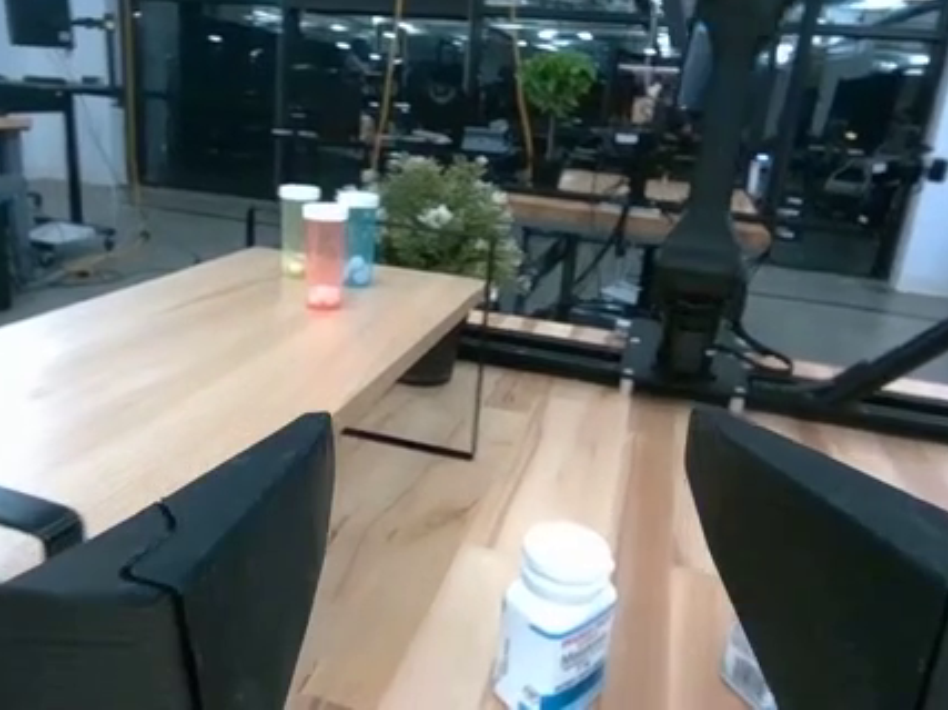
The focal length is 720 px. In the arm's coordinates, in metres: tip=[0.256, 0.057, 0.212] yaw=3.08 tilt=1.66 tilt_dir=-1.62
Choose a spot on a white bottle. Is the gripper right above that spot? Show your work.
White bottle: pixel (558, 609)
Where the gripper would land: below the picture
Offset right in the picture ≈ 0.054 m
Offset up in the picture ≈ 0.172 m
Picture right, in the arm's axes = (cos(yaw), sin(yaw)) = (cos(3.08), sin(3.08)) = (-0.998, 0.062)
Picture up, in the arm's axes = (-sin(yaw), cos(yaw)) = (-0.062, -0.998)
Move = offset right × picture right + offset up × picture up = 0.054 × (-0.998, 0.062) + 0.172 × (-0.062, -0.998) = (-0.065, -0.168) m
New position = tip + move = (0.256, 0.057) + (-0.065, -0.168) = (0.191, -0.111) m
Distance to move = √((-0.065)² + (-0.168)²) = 0.180 m
Lined up (within 0.02 m)? 0.180 ≥ 0.02, so no
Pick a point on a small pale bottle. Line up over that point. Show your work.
Small pale bottle: pixel (296, 191)
Where the gripper would land: below the picture
Offset right in the picture ≈ -0.111 m
Offset up in the picture ≈ 0.394 m
Picture right, in the arm's axes = (cos(yaw), sin(yaw)) = (cos(3.08), sin(3.08)) = (-0.998, 0.062)
Picture up, in the arm's axes = (-sin(yaw), cos(yaw)) = (-0.062, -0.998)
Move = offset right × picture right + offset up × picture up = -0.111 × (-0.998, 0.062) + 0.394 × (-0.062, -0.998) = (0.086, -0.400) m
New position = tip + move = (0.256, 0.057) + (0.086, -0.400) = (0.342, -0.343) m
Distance to move = √(0.086² + (-0.400)²) = 0.409 m
Lined up already (within 0.02 m)? 0.409 ≥ 0.02, so no
